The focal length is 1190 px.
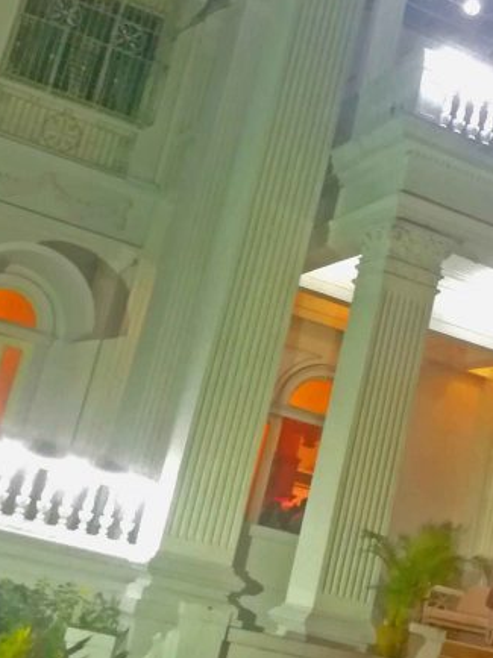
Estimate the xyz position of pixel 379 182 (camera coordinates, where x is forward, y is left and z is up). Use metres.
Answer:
(12.53, -1.42, 1.55)

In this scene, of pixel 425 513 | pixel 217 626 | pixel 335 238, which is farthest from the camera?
pixel 425 513

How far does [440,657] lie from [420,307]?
386 cm

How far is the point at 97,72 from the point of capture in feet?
50.3

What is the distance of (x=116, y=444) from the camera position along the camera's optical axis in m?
14.2

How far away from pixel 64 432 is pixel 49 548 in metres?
2.69

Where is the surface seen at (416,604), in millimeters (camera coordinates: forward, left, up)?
(11465, -1629, -2623)

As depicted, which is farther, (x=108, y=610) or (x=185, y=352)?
(x=185, y=352)

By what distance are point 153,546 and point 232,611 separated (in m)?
1.19

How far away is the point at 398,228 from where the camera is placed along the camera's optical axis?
39.7 ft

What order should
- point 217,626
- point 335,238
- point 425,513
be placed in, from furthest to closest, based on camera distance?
point 425,513 > point 335,238 > point 217,626

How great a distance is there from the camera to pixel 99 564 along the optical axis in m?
12.2

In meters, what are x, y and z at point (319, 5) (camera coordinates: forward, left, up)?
(13.06, -0.81, 3.60)

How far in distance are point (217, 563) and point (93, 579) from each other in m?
1.31

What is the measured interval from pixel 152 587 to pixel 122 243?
193 inches

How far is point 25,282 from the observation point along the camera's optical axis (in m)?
15.0

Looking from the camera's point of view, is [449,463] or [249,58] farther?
[449,463]

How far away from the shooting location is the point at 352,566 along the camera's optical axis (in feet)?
37.9

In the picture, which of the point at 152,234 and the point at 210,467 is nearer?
the point at 210,467

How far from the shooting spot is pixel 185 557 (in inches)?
461

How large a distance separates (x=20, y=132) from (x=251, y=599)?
6.41 m

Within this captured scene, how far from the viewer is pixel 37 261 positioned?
1499 cm

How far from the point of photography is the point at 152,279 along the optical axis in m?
14.9
